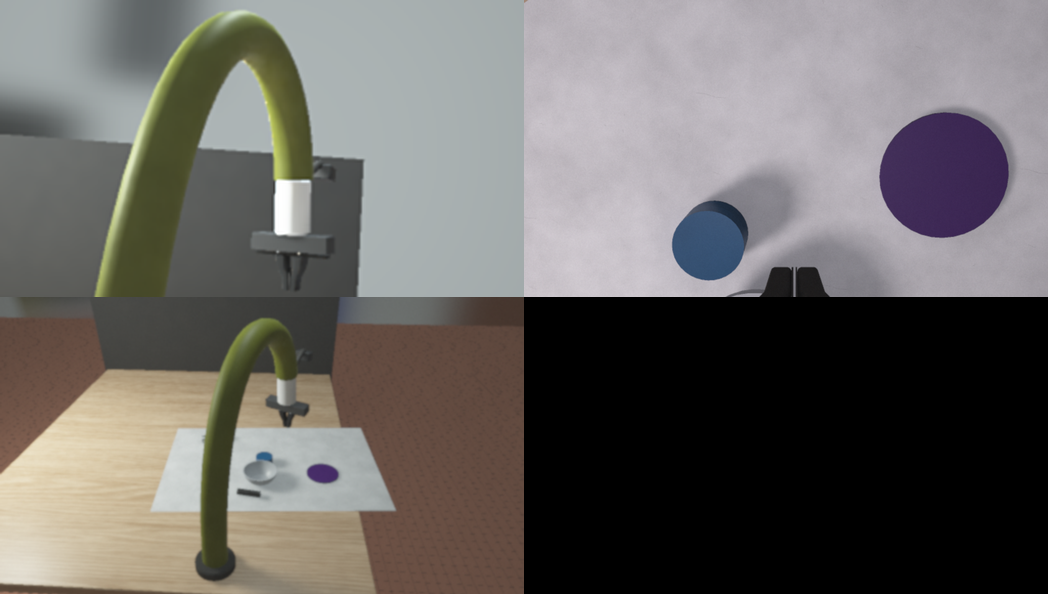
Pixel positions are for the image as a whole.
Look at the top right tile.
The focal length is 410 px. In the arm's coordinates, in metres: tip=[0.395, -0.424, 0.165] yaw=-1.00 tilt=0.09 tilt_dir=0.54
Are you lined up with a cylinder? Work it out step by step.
Cylinder: at (711, 240)
Going straight down, the gripper lands at: (793, 201)
Gap right in the image ≈ -0.058 m
Gap up in the image ≈ -0.021 m
Image right, in the arm's axes = (cos(yaw), sin(yaw)) = (cos(-1.00), sin(-1.00)) = (0.540, -0.841)
Image up, in the arm's axes = (-sin(yaw), cos(yaw)) = (0.841, 0.540)
Move = gap right × image right + gap up × image up = -0.058 × (0.540, -0.841) + (-0.021) × (0.841, 0.540) = (-0.049, 0.037) m
Goal = tip + move = (0.395, -0.424) + (-0.049, 0.037) = (0.346, -0.387) m
Length of the move = √((-0.049)² + 0.037²) = 0.061 m
Lined up (within 0.02 m)? 0.061 ≥ 0.02, so no
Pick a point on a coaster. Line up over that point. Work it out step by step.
Coaster: at (943, 174)
Going straight down, the gripper lands at: (793, 201)
Gap right in the image ≈ 0.111 m
Gap up in the image ≈ 0.020 m
Image right, in the arm's axes = (cos(yaw), sin(yaw)) = (cos(-1.00), sin(-1.00)) = (0.540, -0.841)
Image up, in the arm's axes = (-sin(yaw), cos(yaw)) = (0.841, 0.540)
Move = gap right × image right + gap up × image up = 0.111 × (0.540, -0.841) + 0.020 × (0.841, 0.540) = (0.077, -0.083) m
Goal = tip + move = (0.395, -0.424) + (0.077, -0.083) = (0.472, -0.507) m
Length of the move = √(0.077² + (-0.083)²) = 0.113 m
Lined up to begin with (within 0.02 m)? 0.113 ≥ 0.02, so no
